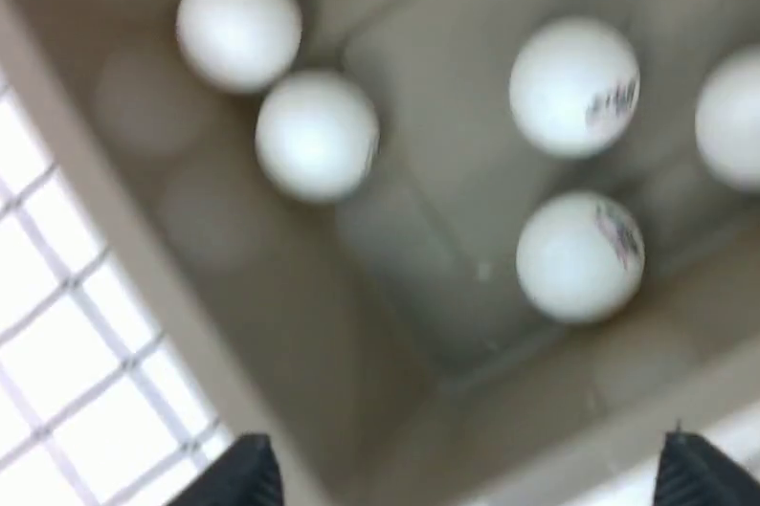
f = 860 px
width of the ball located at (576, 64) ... 3.7 centimeters
